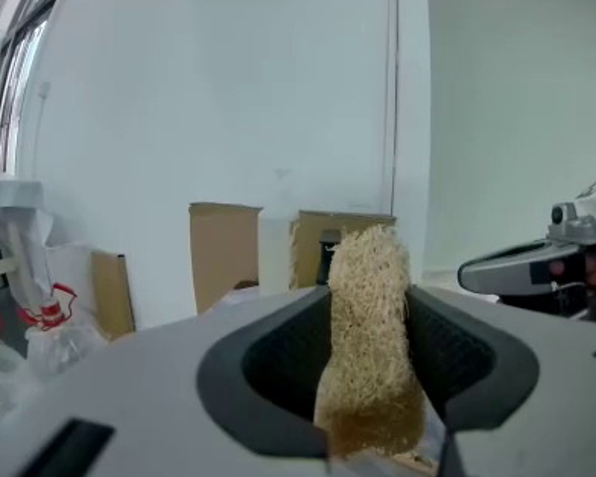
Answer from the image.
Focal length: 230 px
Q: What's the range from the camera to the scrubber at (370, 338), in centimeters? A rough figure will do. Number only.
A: 11
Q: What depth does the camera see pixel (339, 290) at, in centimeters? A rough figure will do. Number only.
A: 12
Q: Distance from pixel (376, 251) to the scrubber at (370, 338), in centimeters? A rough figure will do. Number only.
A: 4
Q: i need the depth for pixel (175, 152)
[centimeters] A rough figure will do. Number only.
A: 71
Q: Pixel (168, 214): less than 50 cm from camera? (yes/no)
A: No.
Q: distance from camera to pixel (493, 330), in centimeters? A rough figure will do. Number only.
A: 6
